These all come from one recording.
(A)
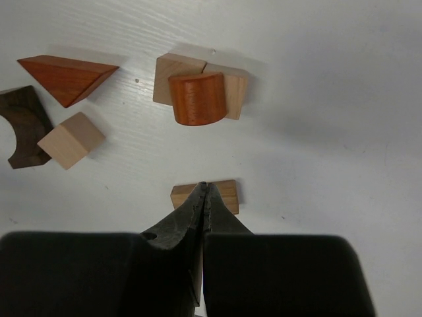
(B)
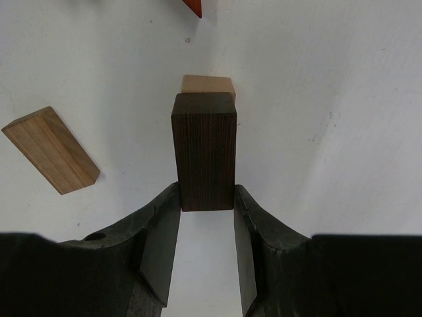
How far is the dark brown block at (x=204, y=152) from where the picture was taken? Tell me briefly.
Approximately 12.7 cm.
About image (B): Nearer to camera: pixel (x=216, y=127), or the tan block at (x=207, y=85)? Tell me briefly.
pixel (x=216, y=127)
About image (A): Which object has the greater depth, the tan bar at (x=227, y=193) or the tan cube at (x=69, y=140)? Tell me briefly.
The tan bar.
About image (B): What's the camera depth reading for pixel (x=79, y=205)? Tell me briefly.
21.7 cm from the camera.
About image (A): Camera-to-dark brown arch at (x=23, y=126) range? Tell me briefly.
21.6 cm or so.
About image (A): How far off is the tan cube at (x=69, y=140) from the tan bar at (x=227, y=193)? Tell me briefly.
Estimated: 13.5 cm.
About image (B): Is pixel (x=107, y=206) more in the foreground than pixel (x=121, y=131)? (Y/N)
N
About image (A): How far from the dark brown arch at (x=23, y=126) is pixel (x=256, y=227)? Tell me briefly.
~23.2 cm
